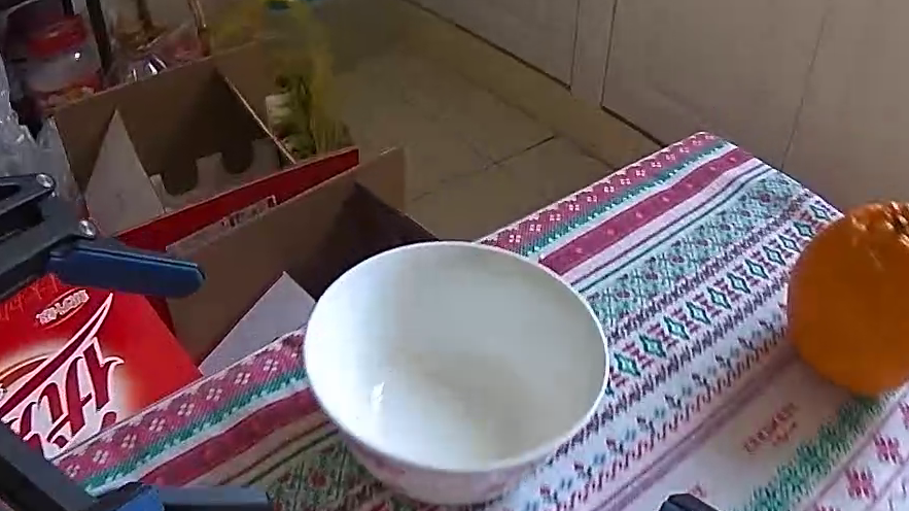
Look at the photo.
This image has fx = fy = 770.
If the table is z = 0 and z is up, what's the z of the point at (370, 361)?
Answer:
Approximately 2.8 cm.
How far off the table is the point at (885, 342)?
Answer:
Approximately 4.5 cm.
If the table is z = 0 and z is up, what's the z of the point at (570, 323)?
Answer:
Approximately 4.8 cm.
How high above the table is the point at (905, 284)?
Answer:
Approximately 7.2 cm.
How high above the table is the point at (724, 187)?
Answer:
Approximately 0.0 cm.
